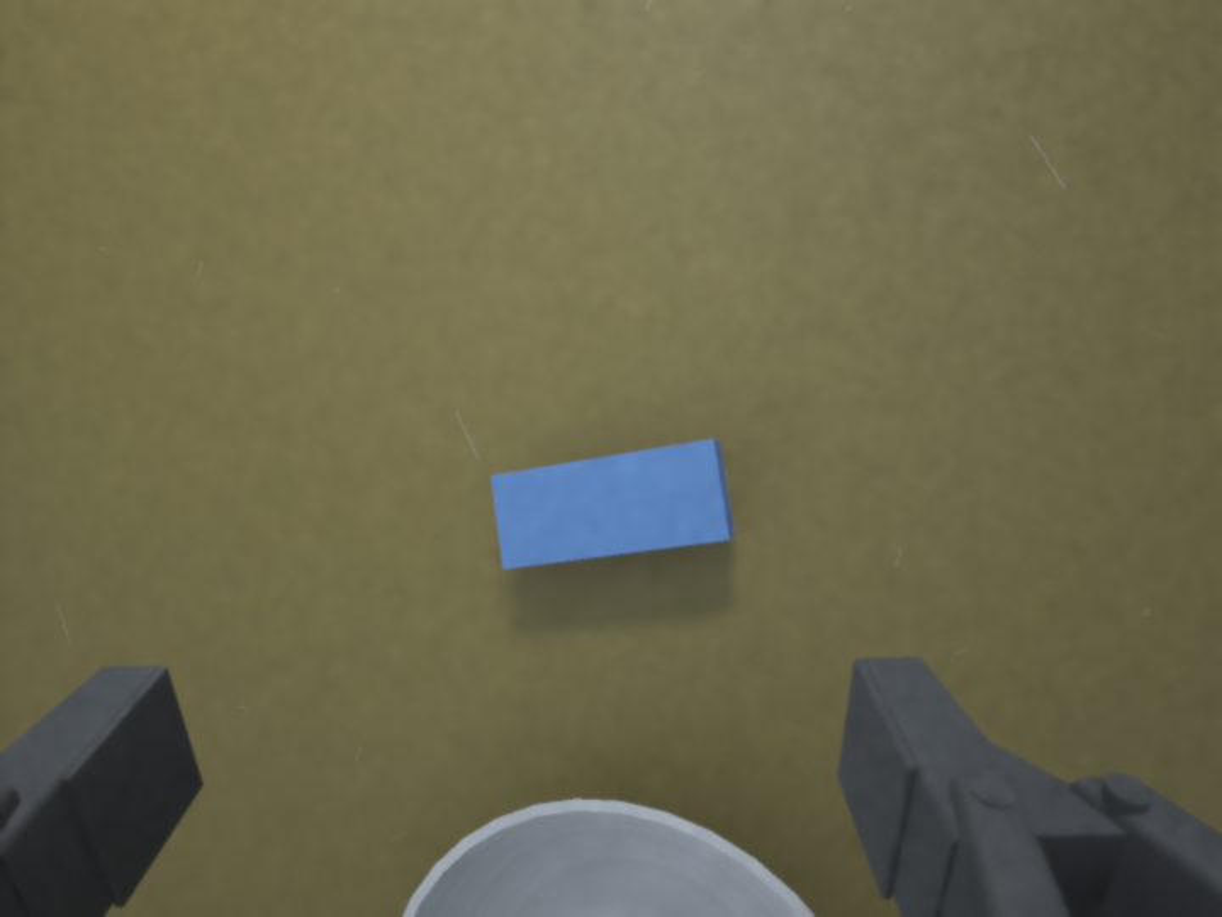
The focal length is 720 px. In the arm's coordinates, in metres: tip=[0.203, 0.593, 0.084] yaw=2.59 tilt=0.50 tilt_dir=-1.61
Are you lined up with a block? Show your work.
Block: pixel (613, 505)
Going straight down, the gripper lands at: (659, 606)
Gap right in the picture ≈ -0.009 m
Gap up in the picture ≈ 0.031 m
Picture right, in the arm's axes = (cos(yaw), sin(yaw)) = (cos(2.59), sin(2.59)) = (-0.852, 0.524)
Picture up, in the arm's axes = (-sin(yaw), cos(yaw)) = (-0.524, -0.852)
Move = gap right * picture right + gap up * picture up = -0.009 * (-0.852, 0.524) + 0.031 * (-0.524, -0.852) = (-0.009, -0.031) m
New position = tip + move = (0.203, 0.593) + (-0.009, -0.031) = (0.194, 0.562) m
Distance to move = sqrt((-0.009)^2 + (-0.031)^2) = 0.032 m
Lined up (within 0.02 m)? 0.032 >= 0.02, so no
